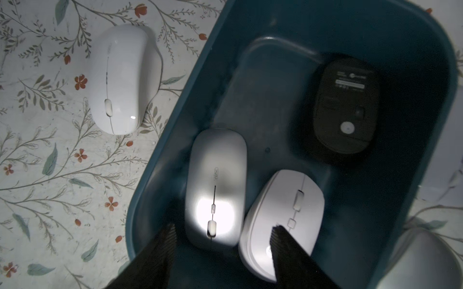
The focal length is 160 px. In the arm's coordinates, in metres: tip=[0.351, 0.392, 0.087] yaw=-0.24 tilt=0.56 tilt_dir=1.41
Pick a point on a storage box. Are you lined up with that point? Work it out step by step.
Storage box: pixel (413, 37)
Spot straight below the gripper: (229, 208)
Offset right in the picture: about 0.132 m
Offset up in the picture: about 0.124 m
Picture right, in the arm's axes = (cos(yaw), sin(yaw)) = (cos(-0.24), sin(-0.24)) = (0.971, -0.238)
Picture up, in the arm's axes = (-sin(yaw), cos(yaw)) = (0.238, 0.971)
Move = offset right * picture right + offset up * picture up = 0.132 * (0.971, -0.238) + 0.124 * (0.238, 0.971) = (0.158, 0.089) m
Target = tip + move = (0.351, 0.392) + (0.158, 0.089) = (0.509, 0.481) m
Length of the move = sqrt(0.158^2 + 0.089^2) = 0.181 m
Lined up (within 0.02 m)? 0.181 >= 0.02, so no
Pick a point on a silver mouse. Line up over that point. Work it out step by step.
Silver mouse: pixel (215, 185)
Spot straight below the gripper: (229, 208)
Offset right in the picture: about -0.012 m
Offset up in the picture: about 0.019 m
Picture right, in the arm's axes = (cos(yaw), sin(yaw)) = (cos(-0.24), sin(-0.24)) = (0.971, -0.238)
Picture up, in the arm's axes = (-sin(yaw), cos(yaw)) = (0.238, 0.971)
Move = offset right * picture right + offset up * picture up = -0.012 * (0.971, -0.238) + 0.019 * (0.238, 0.971) = (-0.007, 0.021) m
Target = tip + move = (0.351, 0.392) + (-0.007, 0.021) = (0.344, 0.413) m
Length of the move = sqrt((-0.007)^2 + 0.021^2) = 0.022 m
Lined up already (within 0.02 m)? 0.022 >= 0.02, so no
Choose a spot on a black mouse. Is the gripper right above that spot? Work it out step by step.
Black mouse: pixel (347, 105)
Spot straight below the gripper: (229, 208)
Offset right in the picture: about 0.101 m
Offset up in the picture: about 0.084 m
Picture right, in the arm's axes = (cos(yaw), sin(yaw)) = (cos(-0.24), sin(-0.24)) = (0.971, -0.238)
Picture up, in the arm's axes = (-sin(yaw), cos(yaw)) = (0.238, 0.971)
Move = offset right * picture right + offset up * picture up = 0.101 * (0.971, -0.238) + 0.084 * (0.238, 0.971) = (0.118, 0.058) m
Target = tip + move = (0.351, 0.392) + (0.118, 0.058) = (0.469, 0.450) m
Length of the move = sqrt(0.118^2 + 0.058^2) = 0.131 m
Lined up (within 0.02 m)? 0.131 >= 0.02, so no
